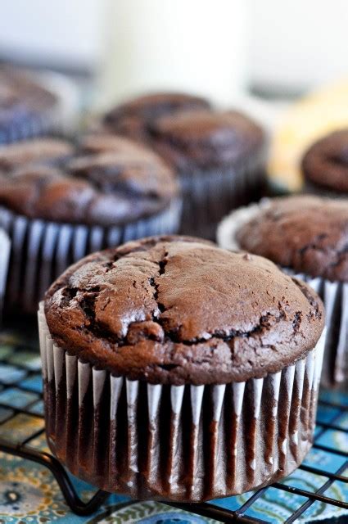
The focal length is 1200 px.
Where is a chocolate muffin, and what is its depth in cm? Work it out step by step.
Pixel: (178, 369)
Edge pixels: (43, 357), (316, 381)
Span in pixels = sqrt((316 - 43)^2 + (381 - 357)^2) = 274 px
True span: about 6.6 cm
Depth = focal length * true span / span in pixels = 1200 * 6.6 / 274 = 28.9 cm
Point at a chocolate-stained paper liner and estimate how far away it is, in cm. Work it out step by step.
Pixel: (176, 426)
Edge pixels: (46, 422), (311, 434)
Span in pixels = sqrt((311 - 46)^2 + (434 - 422)^2) = 265 px
True span: about 6.4 cm
Depth = focal length * true span / span in pixels = 1200 * 6.4 / 265 = 29.0 cm
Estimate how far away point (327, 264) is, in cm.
35.0
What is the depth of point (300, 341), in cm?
29.3
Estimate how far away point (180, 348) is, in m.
0.281
